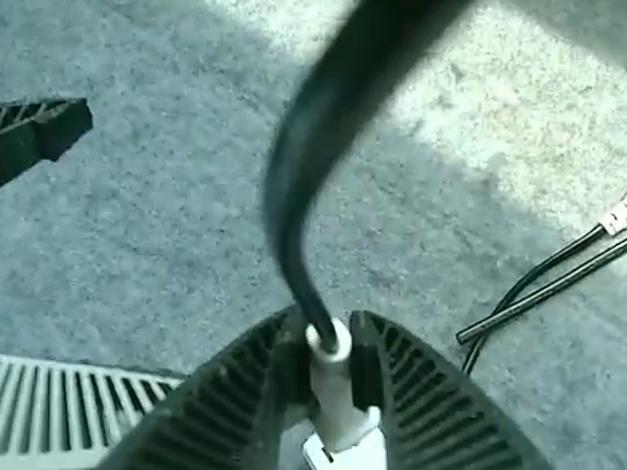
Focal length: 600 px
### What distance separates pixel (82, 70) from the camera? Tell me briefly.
Pixel (82, 70) has a depth from the camera of 12.6 in.

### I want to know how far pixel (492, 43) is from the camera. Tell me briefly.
From where the picture was taken, pixel (492, 43) is about 11.5 in away.

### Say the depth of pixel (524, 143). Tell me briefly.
From the lens, pixel (524, 143) is about 11.0 in away.

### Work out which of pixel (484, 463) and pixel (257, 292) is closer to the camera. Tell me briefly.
Checking pixel (484, 463) against pixel (257, 292), the one with less depth is pixel (484, 463).

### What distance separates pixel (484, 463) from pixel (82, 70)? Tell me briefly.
A straight line from pixel (484, 463) to pixel (82, 70) would be 11.7 in long.

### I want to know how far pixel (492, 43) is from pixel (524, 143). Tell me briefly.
The actual distance between pixel (492, 43) and pixel (524, 143) is close to 2.1 in.

